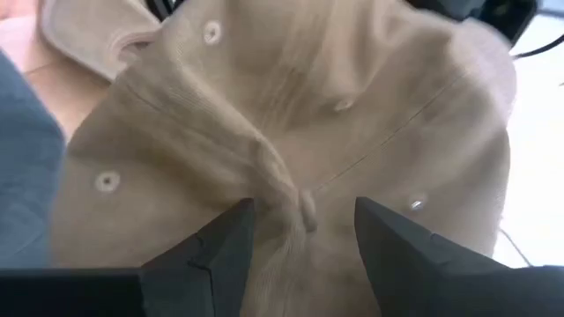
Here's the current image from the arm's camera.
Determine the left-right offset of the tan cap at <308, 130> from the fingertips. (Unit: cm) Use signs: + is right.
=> +0.4
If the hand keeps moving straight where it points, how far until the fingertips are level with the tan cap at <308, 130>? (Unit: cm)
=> 4.2
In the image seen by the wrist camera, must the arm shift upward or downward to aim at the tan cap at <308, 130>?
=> up
